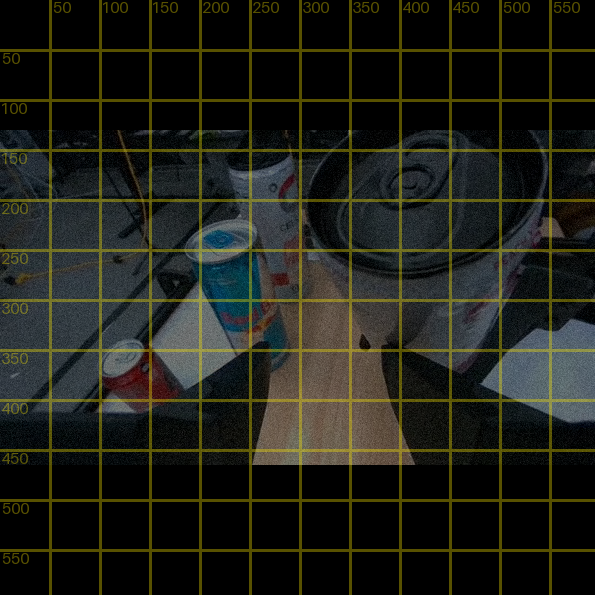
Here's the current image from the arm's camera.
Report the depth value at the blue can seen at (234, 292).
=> The camera is 0.210 m from the blue can seen at (234, 292).
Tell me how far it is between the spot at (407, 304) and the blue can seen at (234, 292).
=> About 0.147 m, straight-line.
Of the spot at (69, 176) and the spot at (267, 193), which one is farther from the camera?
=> It's the spot at (69, 176).
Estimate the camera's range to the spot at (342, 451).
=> It's roughly 0.218 m from the lens.
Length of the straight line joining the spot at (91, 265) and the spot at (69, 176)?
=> Looks like 2.594 m.
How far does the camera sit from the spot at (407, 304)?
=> The spot at (407, 304) sits about 0.083 m away.
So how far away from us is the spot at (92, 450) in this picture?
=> It's 0.036 m away.
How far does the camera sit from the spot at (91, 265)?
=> 2.393 m from the camera.
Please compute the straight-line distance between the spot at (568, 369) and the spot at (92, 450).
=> About 0.523 m, straight-line.
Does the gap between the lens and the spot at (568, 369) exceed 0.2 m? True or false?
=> True.
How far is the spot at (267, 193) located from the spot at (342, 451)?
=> 0.211 m or so.
